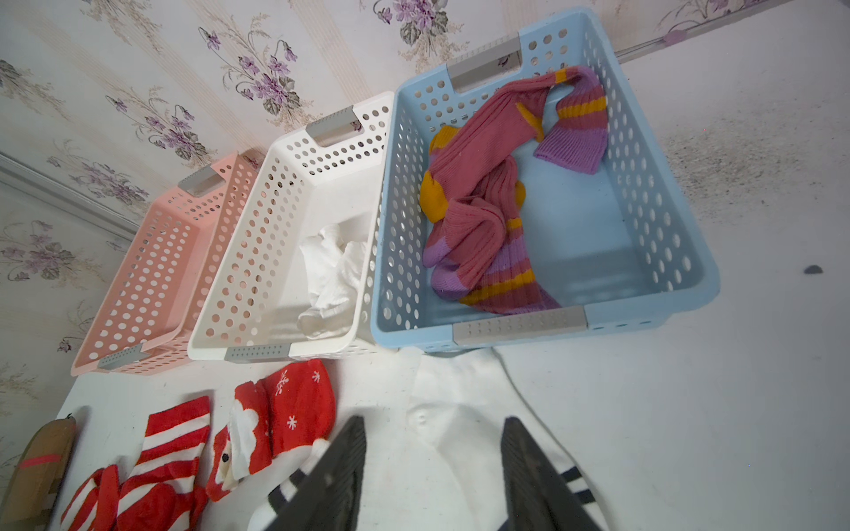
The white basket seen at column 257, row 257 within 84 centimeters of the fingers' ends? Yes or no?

yes

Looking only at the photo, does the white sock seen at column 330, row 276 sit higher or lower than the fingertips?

higher

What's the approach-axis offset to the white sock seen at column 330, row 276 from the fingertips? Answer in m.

0.239 meters

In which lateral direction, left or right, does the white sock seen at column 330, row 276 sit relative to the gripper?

left

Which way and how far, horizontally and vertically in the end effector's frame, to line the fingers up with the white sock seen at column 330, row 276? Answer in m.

left 0.114 meters; down 0.079 meters

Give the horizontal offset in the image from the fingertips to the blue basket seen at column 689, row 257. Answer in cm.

right 14.5 centimeters

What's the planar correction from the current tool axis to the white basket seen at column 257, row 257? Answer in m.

left 0.221 meters; down 0.076 meters

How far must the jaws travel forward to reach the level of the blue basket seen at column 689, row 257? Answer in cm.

8.9 centimeters

